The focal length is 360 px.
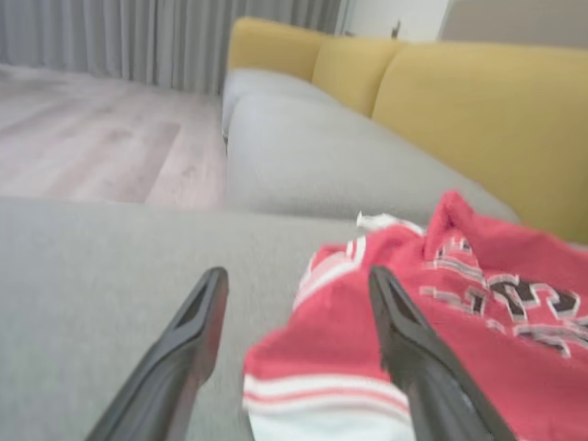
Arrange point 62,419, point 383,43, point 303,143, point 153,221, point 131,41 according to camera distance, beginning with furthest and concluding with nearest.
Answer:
point 131,41 > point 383,43 > point 303,143 > point 153,221 > point 62,419

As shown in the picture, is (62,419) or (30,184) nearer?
(62,419)

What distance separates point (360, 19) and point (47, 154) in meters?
2.274

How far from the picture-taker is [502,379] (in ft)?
0.657

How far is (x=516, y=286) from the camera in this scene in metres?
0.294

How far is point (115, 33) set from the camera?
9.891ft

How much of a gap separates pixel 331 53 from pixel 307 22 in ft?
3.973

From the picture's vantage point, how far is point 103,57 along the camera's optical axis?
10.067ft

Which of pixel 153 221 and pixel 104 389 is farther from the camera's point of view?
pixel 153 221

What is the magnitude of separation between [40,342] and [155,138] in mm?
1798

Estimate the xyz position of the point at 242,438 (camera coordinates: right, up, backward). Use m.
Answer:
(-0.024, -0.101, -0.158)

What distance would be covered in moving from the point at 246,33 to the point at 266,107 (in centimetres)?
161.1

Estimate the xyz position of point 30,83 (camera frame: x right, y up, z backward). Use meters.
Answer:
(-1.723, 0.897, -2.376)

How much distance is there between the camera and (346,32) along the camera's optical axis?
117.50 inches

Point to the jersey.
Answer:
(560, 352)

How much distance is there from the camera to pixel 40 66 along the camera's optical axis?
2983mm

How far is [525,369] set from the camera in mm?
203

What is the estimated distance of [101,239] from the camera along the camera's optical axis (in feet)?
0.952
